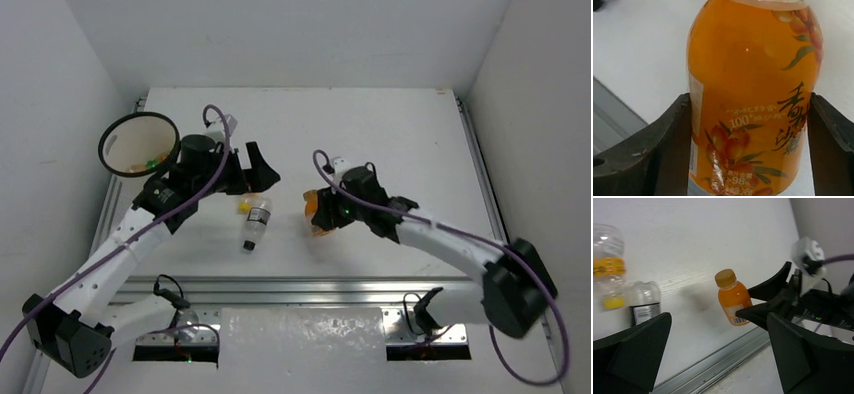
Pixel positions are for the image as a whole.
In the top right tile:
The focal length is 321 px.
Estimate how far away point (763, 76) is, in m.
0.12
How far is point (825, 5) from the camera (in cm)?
25.2
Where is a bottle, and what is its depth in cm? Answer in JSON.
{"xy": [756, 91], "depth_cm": 12.4}
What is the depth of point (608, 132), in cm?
31.6
